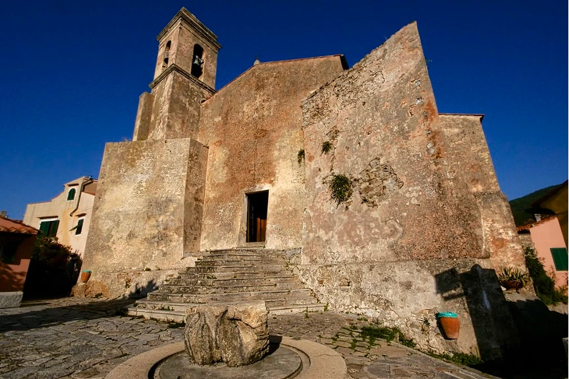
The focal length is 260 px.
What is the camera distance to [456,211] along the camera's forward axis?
4957 millimetres

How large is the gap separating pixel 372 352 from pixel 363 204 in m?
3.54

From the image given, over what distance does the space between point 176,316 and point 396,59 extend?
7.78m

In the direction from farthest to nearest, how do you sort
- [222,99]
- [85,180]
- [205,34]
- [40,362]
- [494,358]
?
[85,180] > [205,34] > [222,99] > [494,358] > [40,362]

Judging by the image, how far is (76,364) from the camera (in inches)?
121

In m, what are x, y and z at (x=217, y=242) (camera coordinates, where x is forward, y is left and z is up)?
(10.64, 2.69, -2.15)

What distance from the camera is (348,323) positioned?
17.3 ft

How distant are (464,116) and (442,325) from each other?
795 centimetres

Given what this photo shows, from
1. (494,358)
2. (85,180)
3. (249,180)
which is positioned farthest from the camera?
(85,180)

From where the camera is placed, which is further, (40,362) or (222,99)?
(222,99)

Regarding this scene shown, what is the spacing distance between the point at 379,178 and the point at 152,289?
8201mm

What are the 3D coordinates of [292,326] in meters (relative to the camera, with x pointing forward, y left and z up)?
(4.85, -0.15, -2.52)

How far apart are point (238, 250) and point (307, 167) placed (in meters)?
3.51

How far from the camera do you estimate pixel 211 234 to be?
10898mm

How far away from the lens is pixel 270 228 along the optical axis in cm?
988

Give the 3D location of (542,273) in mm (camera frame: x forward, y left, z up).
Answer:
(10789, -10538, -3446)

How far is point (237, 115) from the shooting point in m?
12.1

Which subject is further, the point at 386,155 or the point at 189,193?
the point at 189,193

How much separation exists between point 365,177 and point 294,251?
121 inches

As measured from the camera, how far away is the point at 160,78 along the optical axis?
13.6 meters

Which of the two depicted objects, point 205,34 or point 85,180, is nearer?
point 205,34

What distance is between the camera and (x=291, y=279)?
735 centimetres

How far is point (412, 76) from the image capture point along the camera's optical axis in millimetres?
6176
